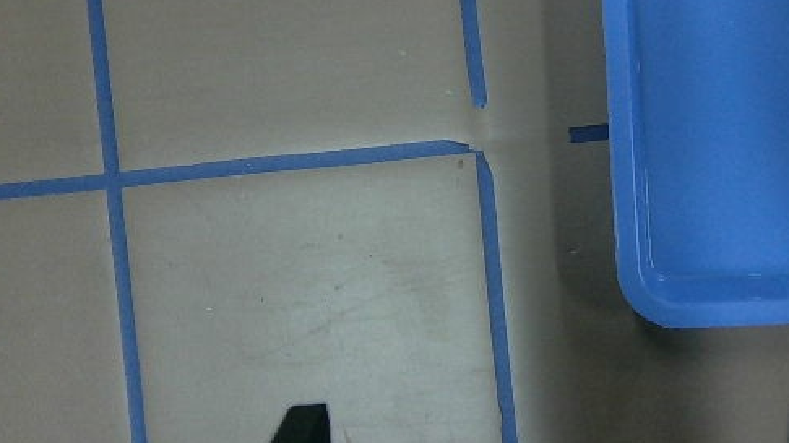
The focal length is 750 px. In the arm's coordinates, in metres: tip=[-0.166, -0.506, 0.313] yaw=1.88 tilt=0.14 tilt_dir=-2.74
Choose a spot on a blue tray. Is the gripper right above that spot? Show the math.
Blue tray: pixel (773, 0)
Spot straight below the gripper: (537, 241)
Offset right in the image ≈ 0.152 m
Offset up in the image ≈ 0.149 m
Image right, in the arm's axes = (cos(yaw), sin(yaw)) = (cos(1.88), sin(1.88)) = (-0.304, 0.953)
Image up, in the arm's axes = (-sin(yaw), cos(yaw)) = (-0.953, -0.304)
Move = offset right × image right + offset up × image up = 0.152 × (-0.304, 0.953) + 0.149 × (-0.953, -0.304) = (-0.188, 0.100) m
New position = tip + move = (-0.166, -0.506) + (-0.188, 0.100) = (-0.354, -0.406) m
Distance to move = √((-0.188)² + 0.100²) = 0.213 m
Lined up (within 0.02 m)? 0.213 ≥ 0.02, so no
